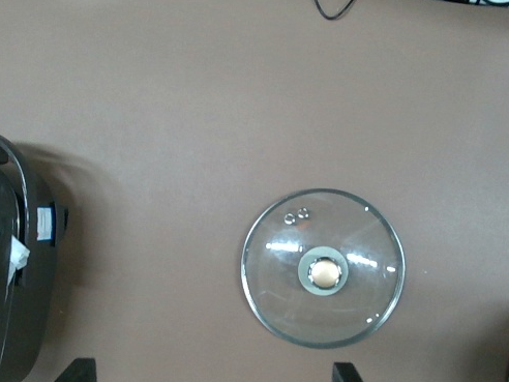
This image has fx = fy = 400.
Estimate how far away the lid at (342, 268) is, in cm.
59.5
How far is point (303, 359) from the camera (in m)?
0.610
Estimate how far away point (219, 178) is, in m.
0.612
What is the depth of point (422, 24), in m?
0.582
